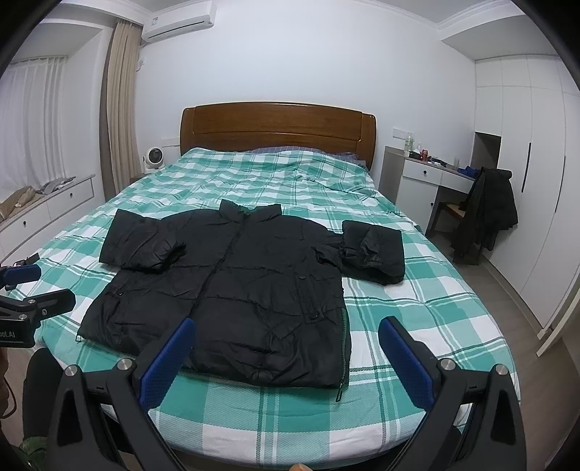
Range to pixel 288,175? 1.47 m.
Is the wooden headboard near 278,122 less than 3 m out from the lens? Yes.
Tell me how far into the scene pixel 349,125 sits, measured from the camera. 1.74 m.
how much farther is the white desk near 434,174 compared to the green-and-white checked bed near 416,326 1.19 m.
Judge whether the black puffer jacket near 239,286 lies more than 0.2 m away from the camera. Yes.
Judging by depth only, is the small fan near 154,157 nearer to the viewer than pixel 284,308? No.
